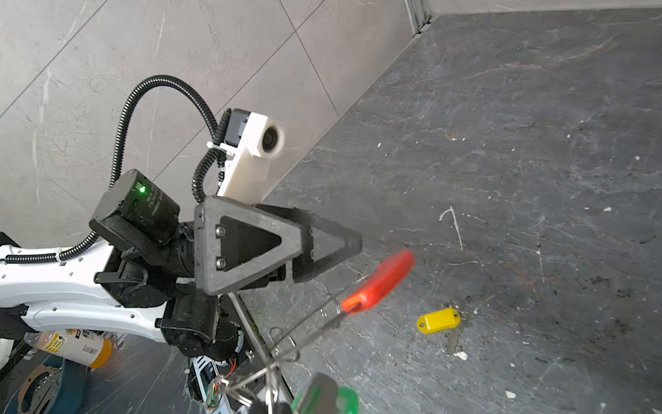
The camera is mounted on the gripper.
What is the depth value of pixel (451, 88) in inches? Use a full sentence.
From the lens, pixel (451, 88) is about 25.5 in away.
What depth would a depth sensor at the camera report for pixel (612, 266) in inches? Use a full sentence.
The range from the camera to pixel (612, 266) is 14.9 in.
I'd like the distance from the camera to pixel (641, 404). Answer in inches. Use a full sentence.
The distance between the camera and pixel (641, 404) comes out to 12.2 in.
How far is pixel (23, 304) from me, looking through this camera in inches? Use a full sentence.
The distance between the camera and pixel (23, 304) comes out to 13.0 in.
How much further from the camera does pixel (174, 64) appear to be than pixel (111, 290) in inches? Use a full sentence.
From the viewpoint, pixel (174, 64) is farther than pixel (111, 290) by approximately 12.4 in.
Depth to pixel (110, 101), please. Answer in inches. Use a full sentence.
The z-distance from the camera to pixel (110, 101) is 21.9 in.
